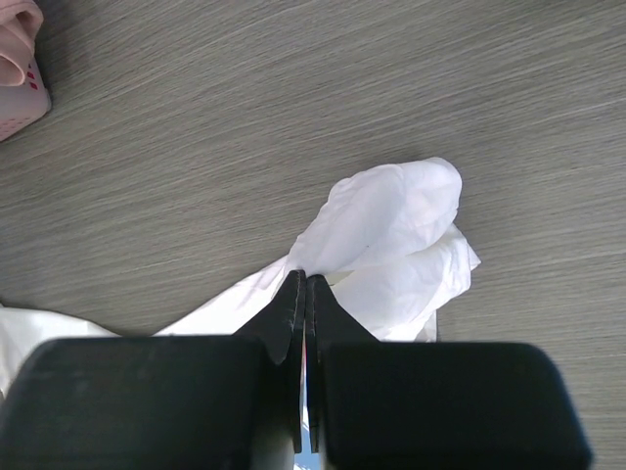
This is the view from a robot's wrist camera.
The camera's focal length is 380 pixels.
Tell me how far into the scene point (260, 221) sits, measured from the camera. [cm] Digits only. 31.0
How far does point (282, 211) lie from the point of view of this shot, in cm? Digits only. 30.3
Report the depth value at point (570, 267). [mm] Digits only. 242
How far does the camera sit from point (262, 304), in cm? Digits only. 30.8
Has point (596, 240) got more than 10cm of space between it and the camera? Yep.
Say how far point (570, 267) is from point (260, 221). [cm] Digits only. 22.0
